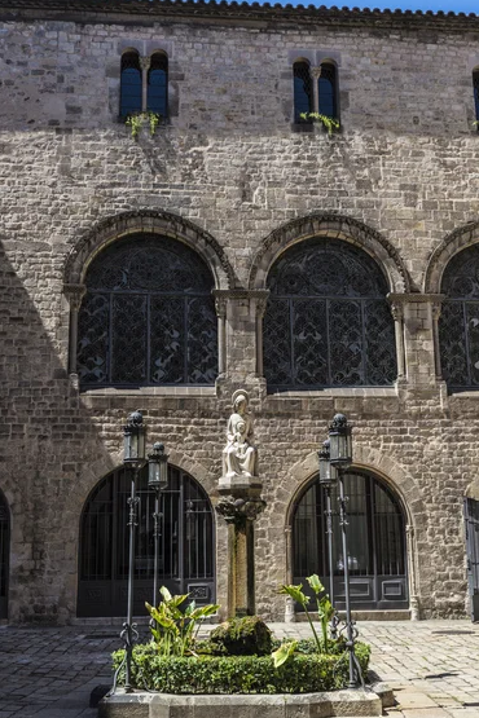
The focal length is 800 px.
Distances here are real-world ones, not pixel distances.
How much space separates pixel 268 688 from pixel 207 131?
1187cm

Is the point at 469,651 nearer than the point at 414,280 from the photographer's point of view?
Yes

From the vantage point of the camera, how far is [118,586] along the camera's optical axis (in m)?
14.7

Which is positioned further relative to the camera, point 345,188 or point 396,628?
point 345,188

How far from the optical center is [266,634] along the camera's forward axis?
8.70 m

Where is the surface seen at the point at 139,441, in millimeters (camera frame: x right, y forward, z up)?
(-1154, 9198, -952)

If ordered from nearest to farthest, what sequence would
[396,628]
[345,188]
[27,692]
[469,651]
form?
[27,692] < [469,651] < [396,628] < [345,188]

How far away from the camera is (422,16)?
17106 millimetres

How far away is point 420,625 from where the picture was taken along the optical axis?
14.2 meters

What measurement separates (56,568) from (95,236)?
21.0 ft

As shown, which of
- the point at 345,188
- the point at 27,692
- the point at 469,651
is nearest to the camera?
the point at 27,692

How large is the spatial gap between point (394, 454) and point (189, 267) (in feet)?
18.1

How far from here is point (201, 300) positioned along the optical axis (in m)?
16.1

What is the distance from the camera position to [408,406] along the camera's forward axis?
15.6m

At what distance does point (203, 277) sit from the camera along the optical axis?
53.0 feet

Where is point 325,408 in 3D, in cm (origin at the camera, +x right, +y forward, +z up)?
(167, 1549, -95)

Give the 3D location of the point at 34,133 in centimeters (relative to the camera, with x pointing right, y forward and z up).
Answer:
(-417, 1623, 458)

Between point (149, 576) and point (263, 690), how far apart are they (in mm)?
7263

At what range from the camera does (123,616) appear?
14.6 meters

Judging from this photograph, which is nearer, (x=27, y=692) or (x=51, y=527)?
(x=27, y=692)

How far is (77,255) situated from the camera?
15.7m

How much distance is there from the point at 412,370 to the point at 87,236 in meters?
6.96

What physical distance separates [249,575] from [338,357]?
751 cm
